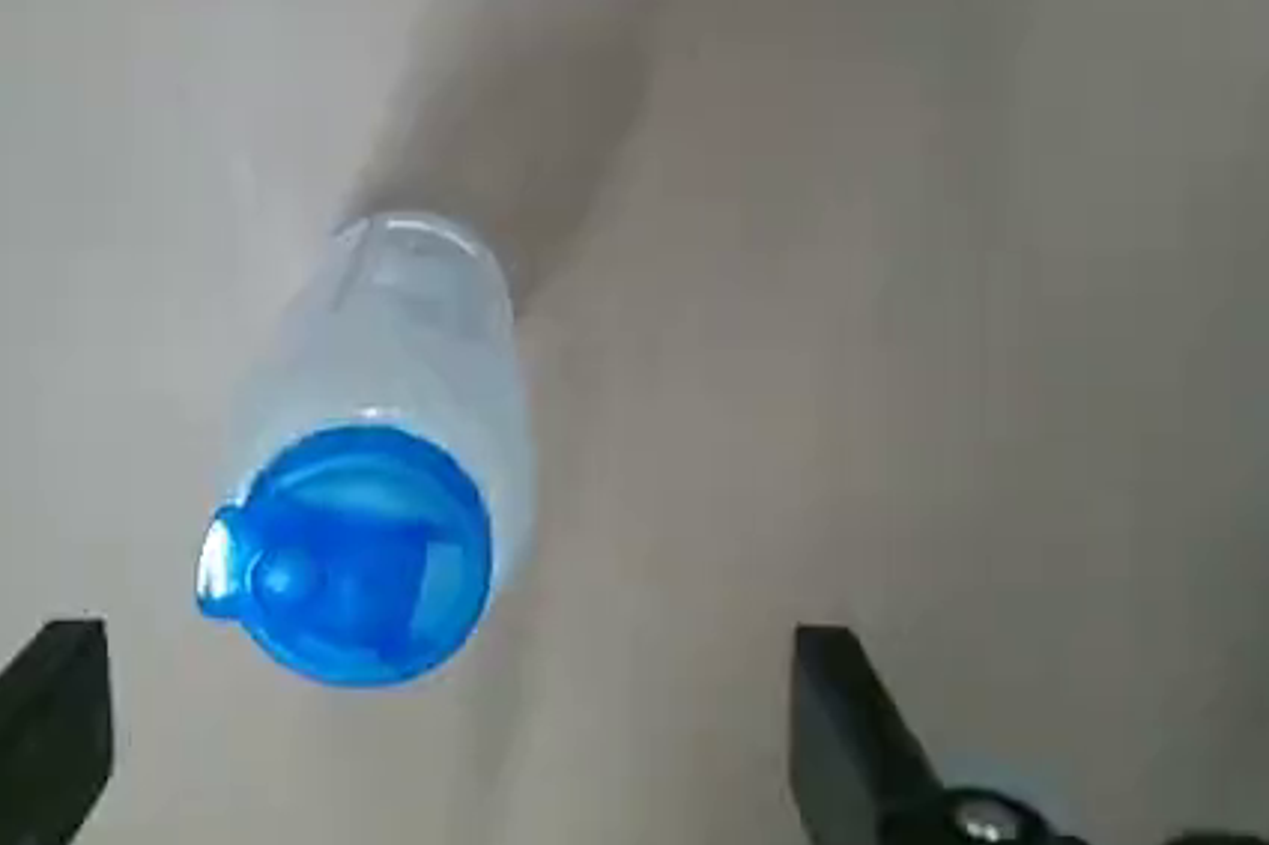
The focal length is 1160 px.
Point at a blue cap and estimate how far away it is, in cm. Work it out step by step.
Position in the image: (350, 556)
Edges: (285, 665), (426, 443)
Size in the image = sqrt((426 - 285)**2 + (665 - 443)**2) = 263 px
Physical size ~ 6.1 cm
Distance from the camera = focal length * physical size / size in the image = 1160 * 6.1 / 263 = 26.9 cm
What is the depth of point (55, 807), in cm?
12.5
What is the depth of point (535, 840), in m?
0.552
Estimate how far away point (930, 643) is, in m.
0.548
